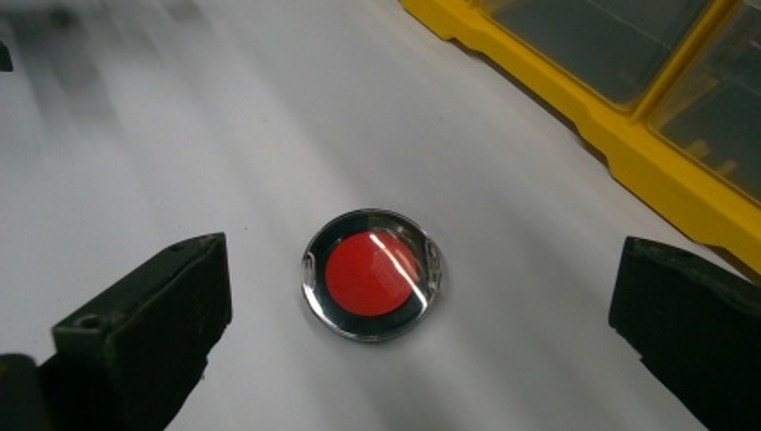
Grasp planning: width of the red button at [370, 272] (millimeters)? 41 mm
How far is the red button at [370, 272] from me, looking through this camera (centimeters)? 17.4 cm
